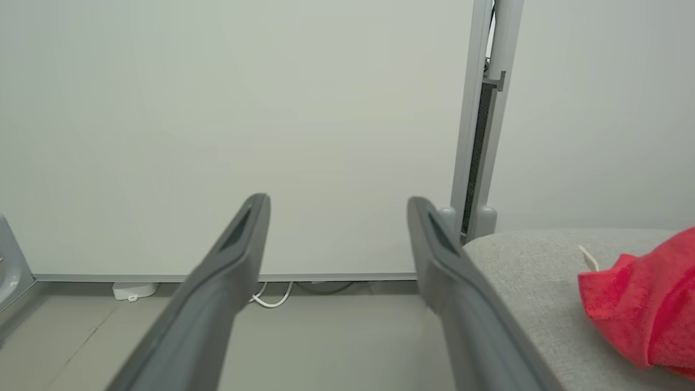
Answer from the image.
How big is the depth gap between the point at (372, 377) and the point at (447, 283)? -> 57.2 cm.
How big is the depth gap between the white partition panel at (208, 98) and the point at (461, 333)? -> 54.3 cm.
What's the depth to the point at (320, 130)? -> 64.0 cm.
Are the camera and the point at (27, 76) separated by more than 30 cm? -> Yep.
